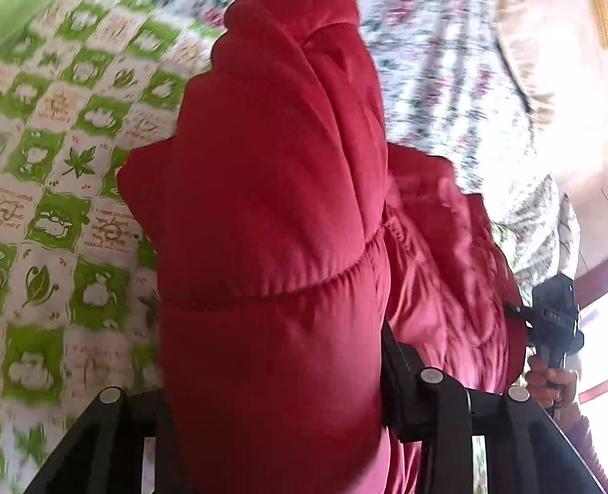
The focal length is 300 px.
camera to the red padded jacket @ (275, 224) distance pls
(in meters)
Close to 0.077 meters.
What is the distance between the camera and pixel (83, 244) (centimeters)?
I'd estimate 15.4 centimeters.
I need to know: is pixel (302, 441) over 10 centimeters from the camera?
no
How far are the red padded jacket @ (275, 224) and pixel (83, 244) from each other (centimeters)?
About 15.3 centimeters.
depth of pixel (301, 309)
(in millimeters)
Somewhere near 74 millimeters.
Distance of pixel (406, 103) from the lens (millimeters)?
Looks like 375 millimeters.
